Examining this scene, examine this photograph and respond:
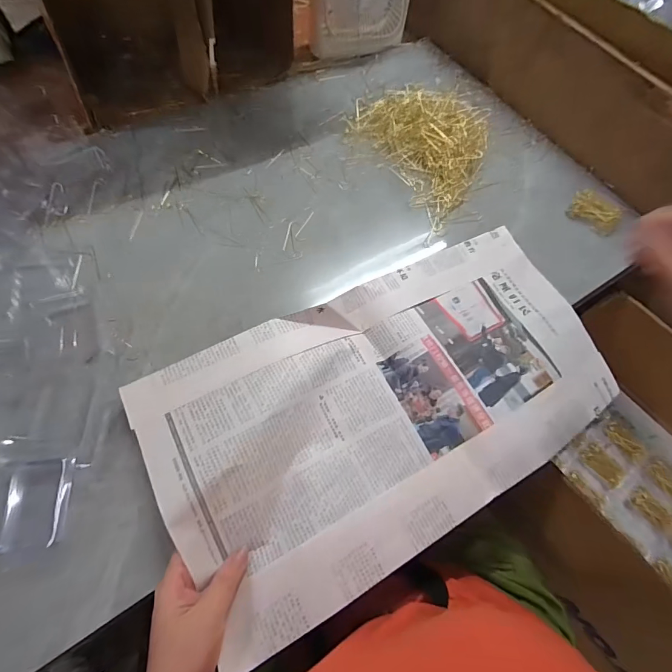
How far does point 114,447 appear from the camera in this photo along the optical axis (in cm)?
38.5

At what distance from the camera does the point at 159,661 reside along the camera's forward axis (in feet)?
0.934

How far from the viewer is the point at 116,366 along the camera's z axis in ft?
1.386

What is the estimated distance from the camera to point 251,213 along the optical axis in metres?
0.531

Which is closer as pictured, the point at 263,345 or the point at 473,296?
the point at 263,345

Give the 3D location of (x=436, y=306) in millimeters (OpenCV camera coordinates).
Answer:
(126, -37, 470)

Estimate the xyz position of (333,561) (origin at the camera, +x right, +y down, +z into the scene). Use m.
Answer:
(-0.002, 0.201, 0.336)

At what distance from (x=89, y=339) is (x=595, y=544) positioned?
0.664m

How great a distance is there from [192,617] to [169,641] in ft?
0.067

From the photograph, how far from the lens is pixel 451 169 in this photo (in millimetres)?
577

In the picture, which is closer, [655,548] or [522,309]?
[522,309]

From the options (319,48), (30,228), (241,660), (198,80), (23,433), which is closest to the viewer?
(241,660)

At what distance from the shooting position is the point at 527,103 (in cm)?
68.2

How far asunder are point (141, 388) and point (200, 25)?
1.740 ft

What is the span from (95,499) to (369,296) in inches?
13.99

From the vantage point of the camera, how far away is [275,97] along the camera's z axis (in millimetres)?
649

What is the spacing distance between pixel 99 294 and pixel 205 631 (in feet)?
1.222

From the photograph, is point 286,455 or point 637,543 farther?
point 637,543

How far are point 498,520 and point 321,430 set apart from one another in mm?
403

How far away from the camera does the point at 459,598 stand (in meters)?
0.398

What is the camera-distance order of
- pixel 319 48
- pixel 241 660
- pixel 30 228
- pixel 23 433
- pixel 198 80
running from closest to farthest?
pixel 241 660, pixel 23 433, pixel 30 228, pixel 198 80, pixel 319 48

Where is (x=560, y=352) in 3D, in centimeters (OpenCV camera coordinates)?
(28.5, 2.1, 47.4)

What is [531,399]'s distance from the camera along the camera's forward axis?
1.424 ft
